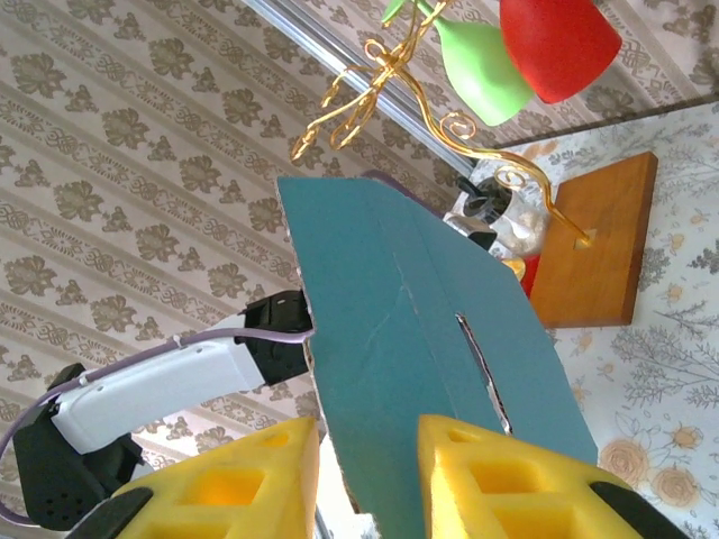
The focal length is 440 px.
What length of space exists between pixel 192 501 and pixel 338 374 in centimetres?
4.3

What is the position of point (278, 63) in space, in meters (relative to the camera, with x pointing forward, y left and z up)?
(0.794, 0.154, 0.374)

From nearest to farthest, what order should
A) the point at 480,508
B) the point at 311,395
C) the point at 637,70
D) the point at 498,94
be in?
the point at 480,508, the point at 498,94, the point at 637,70, the point at 311,395

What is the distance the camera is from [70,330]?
72.8 centimetres

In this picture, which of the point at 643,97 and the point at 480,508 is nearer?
the point at 480,508

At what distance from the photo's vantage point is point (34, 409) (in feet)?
1.244

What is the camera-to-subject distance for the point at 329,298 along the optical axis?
10.8 centimetres

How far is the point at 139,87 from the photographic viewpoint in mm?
723

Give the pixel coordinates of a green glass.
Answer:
(483, 56)

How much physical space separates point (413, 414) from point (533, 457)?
39mm

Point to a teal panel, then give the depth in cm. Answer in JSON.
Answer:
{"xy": [393, 326], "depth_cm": 11.5}

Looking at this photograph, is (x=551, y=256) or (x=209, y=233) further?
(x=209, y=233)

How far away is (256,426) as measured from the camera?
85.0 cm

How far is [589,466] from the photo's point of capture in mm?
67

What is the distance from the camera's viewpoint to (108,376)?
0.391 m

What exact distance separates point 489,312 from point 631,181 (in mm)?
400

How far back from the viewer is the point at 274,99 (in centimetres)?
80.0

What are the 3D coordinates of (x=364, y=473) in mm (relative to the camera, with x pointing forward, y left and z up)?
(94, 0, -44)

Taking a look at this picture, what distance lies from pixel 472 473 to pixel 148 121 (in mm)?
815

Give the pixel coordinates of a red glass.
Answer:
[556,39]
